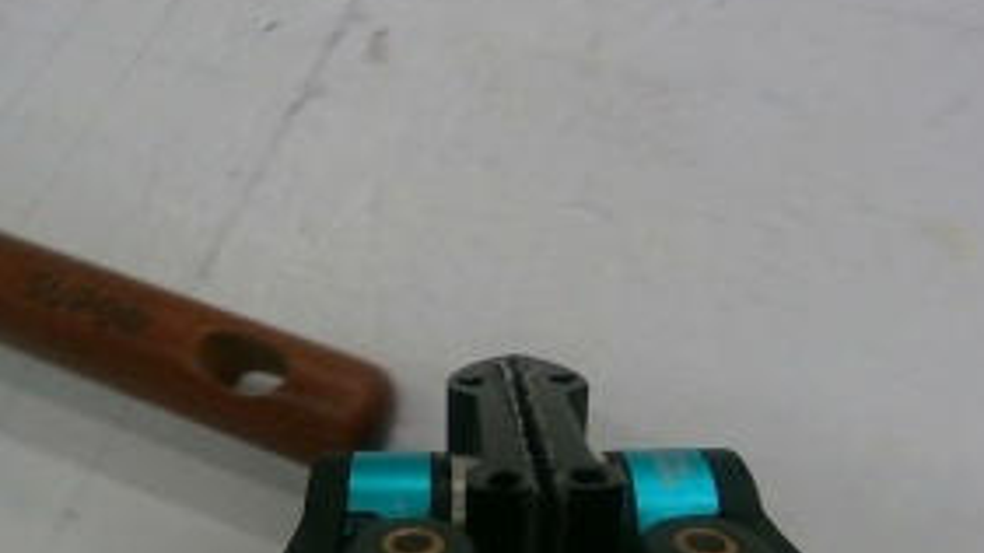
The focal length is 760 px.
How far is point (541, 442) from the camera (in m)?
0.081
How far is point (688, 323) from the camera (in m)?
0.131
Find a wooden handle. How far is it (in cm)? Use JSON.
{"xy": [197, 358], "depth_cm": 11.7}
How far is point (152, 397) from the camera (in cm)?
12.1
